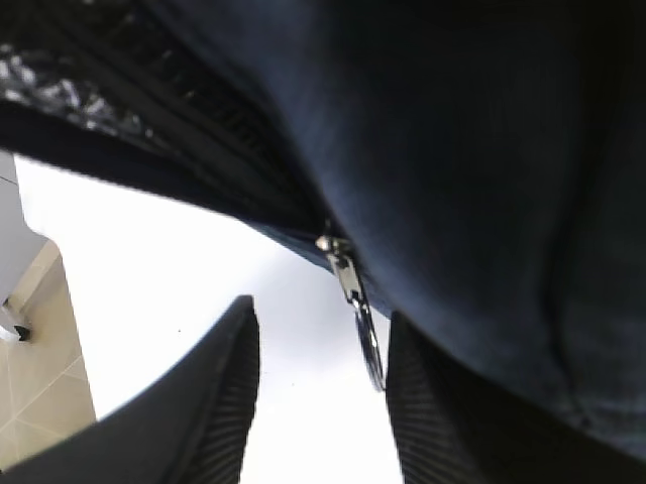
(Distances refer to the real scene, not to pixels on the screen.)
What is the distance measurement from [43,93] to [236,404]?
2.57 inches

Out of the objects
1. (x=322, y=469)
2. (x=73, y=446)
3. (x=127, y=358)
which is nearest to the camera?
(x=73, y=446)

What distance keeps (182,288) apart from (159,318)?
0.066ft

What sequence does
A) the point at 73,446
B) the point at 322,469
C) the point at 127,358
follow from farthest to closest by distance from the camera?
1. the point at 127,358
2. the point at 322,469
3. the point at 73,446

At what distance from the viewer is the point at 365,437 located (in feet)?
0.63

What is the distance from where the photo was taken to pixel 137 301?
0.953ft

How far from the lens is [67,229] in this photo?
14.18 inches

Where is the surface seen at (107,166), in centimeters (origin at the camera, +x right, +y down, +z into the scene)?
(-4.0, -1.0, 9.0)

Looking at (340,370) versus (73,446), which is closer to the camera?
(73,446)

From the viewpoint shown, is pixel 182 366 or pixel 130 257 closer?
pixel 182 366

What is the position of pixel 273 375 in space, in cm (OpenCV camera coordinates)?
(-2.4, 6.8, 22.3)

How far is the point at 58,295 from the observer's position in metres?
1.64

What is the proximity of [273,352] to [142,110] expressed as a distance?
0.16m

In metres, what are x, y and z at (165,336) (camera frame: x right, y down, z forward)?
(-0.086, 0.061, 0.267)

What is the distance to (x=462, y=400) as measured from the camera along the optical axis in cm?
7.5

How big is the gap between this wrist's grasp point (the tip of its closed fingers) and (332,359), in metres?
0.10

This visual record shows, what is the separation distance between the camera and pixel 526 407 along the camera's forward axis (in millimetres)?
73

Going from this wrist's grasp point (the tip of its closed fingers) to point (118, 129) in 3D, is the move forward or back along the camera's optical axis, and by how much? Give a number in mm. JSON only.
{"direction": "back", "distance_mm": 30}

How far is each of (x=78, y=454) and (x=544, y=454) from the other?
0.06 m

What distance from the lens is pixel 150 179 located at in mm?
96

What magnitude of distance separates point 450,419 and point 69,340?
169.5 centimetres

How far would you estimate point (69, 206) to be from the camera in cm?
37.3

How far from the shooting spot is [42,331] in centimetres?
162.0

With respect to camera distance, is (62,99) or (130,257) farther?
(130,257)

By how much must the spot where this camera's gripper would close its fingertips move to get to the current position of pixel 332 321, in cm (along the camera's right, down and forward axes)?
(0.4, 1.8, 9.8)

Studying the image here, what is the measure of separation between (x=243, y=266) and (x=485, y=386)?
0.19 metres

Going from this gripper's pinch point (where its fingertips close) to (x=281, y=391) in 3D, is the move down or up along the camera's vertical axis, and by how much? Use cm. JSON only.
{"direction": "down", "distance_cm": 4.8}
